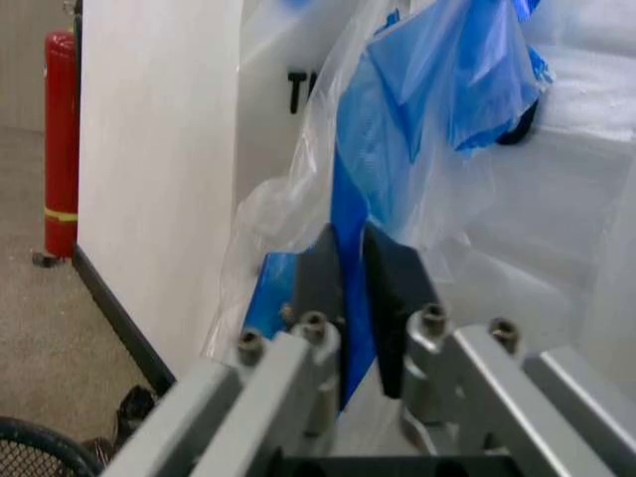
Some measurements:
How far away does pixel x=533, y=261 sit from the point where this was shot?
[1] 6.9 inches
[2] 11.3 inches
1
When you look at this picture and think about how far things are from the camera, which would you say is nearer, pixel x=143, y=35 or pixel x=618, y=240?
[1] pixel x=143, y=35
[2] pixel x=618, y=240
2
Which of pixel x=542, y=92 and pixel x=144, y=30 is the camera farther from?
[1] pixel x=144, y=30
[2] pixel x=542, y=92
1
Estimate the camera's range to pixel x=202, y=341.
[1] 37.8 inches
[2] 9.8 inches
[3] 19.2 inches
3
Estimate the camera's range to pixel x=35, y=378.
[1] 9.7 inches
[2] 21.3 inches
2
